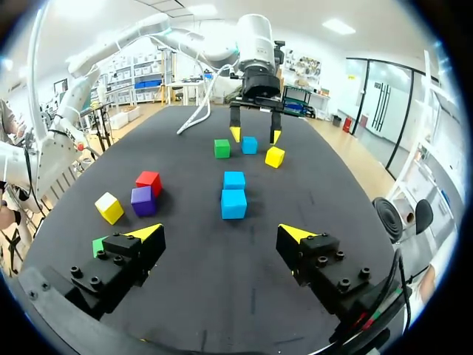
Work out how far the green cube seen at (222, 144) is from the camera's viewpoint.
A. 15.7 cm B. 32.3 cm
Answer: B
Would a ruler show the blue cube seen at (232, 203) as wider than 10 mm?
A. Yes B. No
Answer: A
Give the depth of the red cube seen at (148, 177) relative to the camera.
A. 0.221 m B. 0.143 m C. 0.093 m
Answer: A
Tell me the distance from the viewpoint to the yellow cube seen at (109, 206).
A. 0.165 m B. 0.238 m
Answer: A
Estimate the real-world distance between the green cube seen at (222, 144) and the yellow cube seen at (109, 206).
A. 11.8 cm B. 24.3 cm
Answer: B
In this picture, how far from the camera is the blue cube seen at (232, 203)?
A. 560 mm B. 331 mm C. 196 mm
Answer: C
